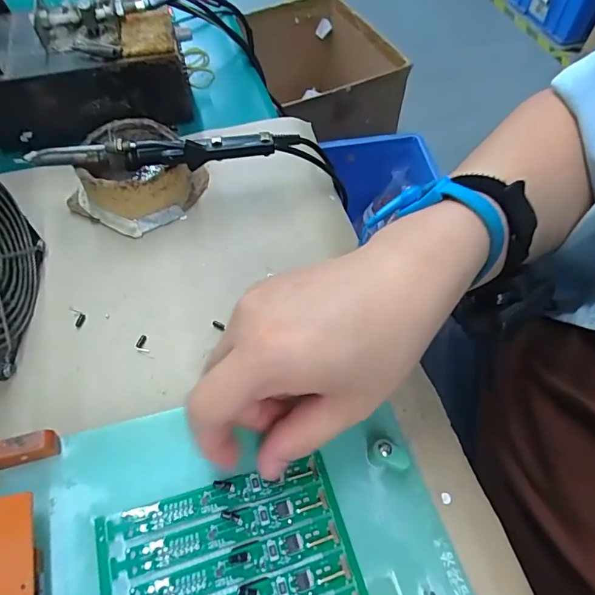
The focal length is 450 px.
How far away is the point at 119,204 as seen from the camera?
35.1cm

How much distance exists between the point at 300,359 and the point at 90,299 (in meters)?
0.210

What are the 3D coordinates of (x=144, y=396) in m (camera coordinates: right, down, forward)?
(-0.100, 0.065, 0.293)

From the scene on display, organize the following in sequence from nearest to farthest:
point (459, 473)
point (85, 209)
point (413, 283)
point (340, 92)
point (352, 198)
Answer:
point (413, 283), point (459, 473), point (85, 209), point (340, 92), point (352, 198)

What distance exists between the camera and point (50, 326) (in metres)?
0.319

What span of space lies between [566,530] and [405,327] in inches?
7.00

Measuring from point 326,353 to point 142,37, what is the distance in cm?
34.2

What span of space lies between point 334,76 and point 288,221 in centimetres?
135.3

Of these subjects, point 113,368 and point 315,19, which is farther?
point 315,19

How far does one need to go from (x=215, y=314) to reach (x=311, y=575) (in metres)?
0.173

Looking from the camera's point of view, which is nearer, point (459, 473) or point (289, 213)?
point (459, 473)

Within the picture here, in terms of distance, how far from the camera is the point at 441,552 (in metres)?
0.239

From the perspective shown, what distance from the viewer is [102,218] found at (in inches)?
14.43

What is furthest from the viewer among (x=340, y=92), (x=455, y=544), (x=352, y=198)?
(x=352, y=198)

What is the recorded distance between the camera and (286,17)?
1314 millimetres

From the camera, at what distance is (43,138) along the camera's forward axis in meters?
0.415

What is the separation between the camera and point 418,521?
9.72 inches

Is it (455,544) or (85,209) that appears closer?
(455,544)

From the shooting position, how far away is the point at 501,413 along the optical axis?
36.4 cm

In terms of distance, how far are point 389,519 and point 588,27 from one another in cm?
215.2

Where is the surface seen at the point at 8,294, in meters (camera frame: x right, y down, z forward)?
(-0.193, -0.002, 0.299)

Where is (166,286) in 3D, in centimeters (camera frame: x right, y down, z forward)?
(-9.9, -0.8, 33.7)

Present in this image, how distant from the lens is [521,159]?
1.109 feet
